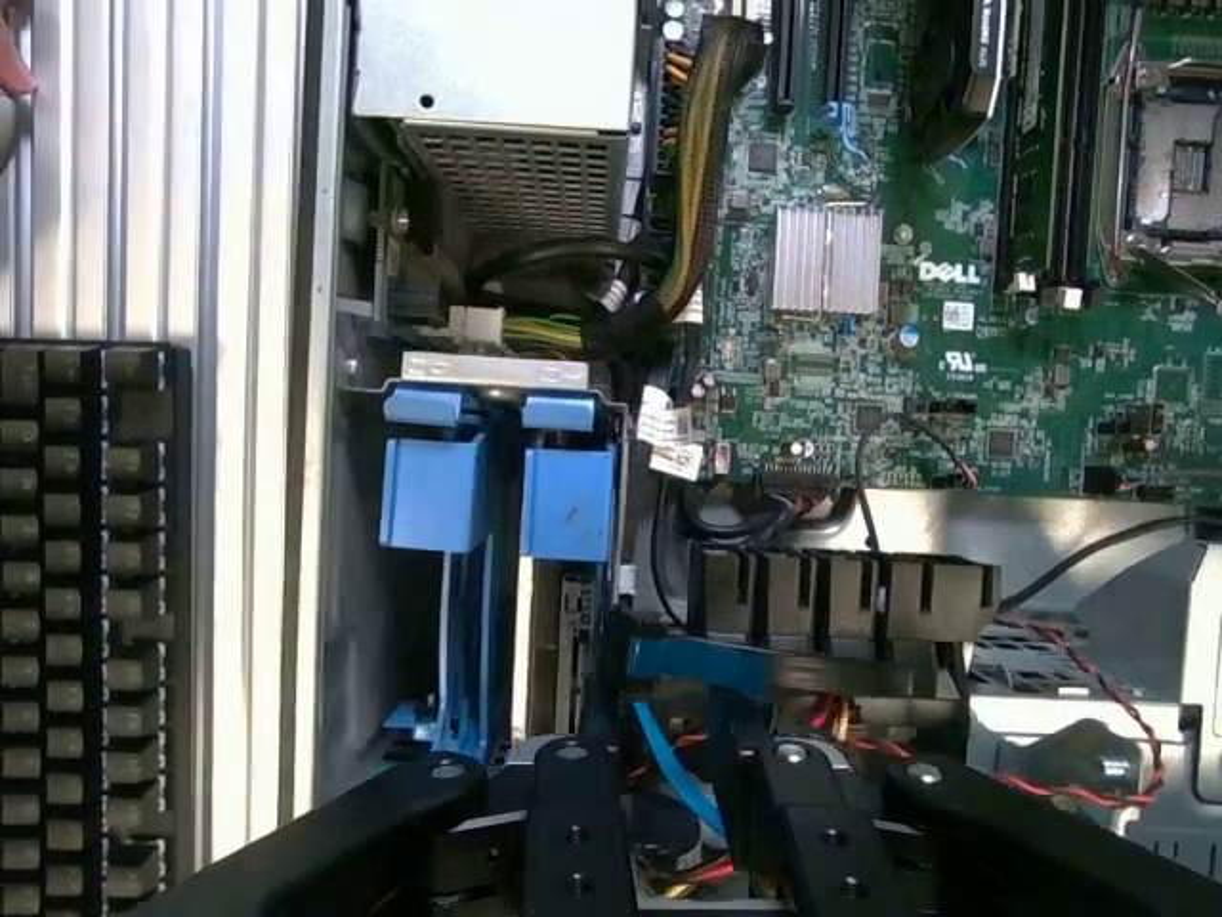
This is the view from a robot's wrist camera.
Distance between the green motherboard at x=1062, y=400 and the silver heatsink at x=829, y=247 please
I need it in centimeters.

12.2 cm

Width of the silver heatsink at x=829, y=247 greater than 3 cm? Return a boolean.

true

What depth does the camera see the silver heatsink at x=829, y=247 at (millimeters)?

310 mm

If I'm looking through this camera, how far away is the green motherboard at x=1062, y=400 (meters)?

0.322 m

